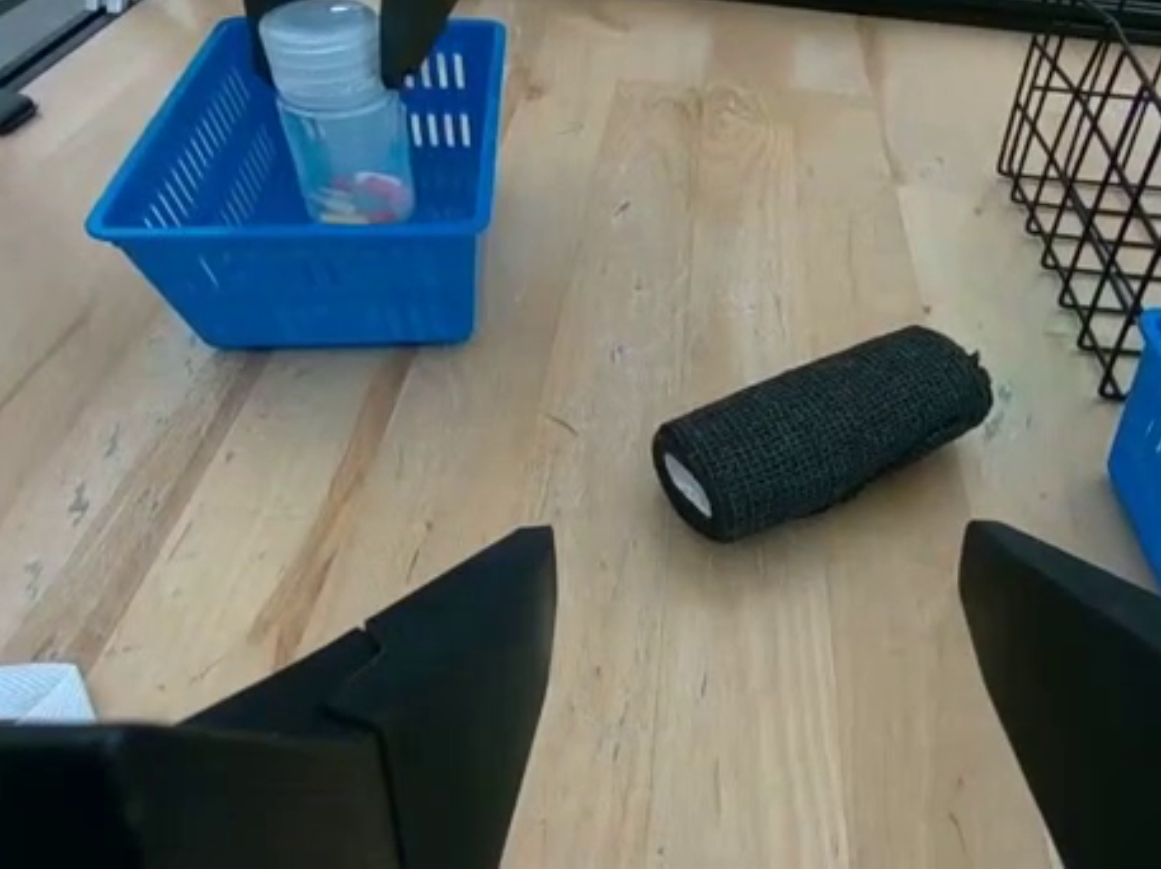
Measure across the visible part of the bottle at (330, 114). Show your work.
Actual size: about 3.5 cm
Edges: (283, 126), (399, 98)
Apparent size = sqrt((399 - 283)^2 + (126 - 98)^2) = 119 px
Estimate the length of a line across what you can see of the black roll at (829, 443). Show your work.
Actual size: about 4.2 cm
Edges: (798, 366), (850, 493)
Apparent size = sqrt((850 - 798)^2 + (493 - 366)^2) = 137 px
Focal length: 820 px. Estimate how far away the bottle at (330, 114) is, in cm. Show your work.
Depth = focal length * actual size / apparent size = 820 * 3.5 / 119 = 24.1 cm
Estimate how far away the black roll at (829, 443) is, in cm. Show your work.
Depth = focal length * actual size / apparent size = 820 * 4.2 / 137 = 25.1 cm
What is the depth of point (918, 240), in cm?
35.9
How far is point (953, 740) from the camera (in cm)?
20.8
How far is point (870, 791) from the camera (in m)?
0.20
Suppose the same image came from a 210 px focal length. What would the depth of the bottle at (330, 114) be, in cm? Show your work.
Depth = focal length * actual size / apparent size = 210 * 3.5 / 119 = 6.2 cm
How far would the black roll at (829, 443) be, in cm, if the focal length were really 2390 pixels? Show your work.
Depth = focal length * actual size / apparent size = 2390 * 4.2 / 137 = 73.3 cm
